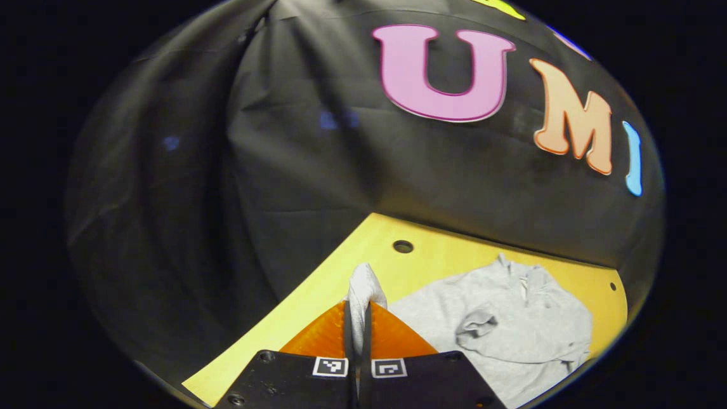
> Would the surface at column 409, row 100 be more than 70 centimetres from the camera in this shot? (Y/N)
N
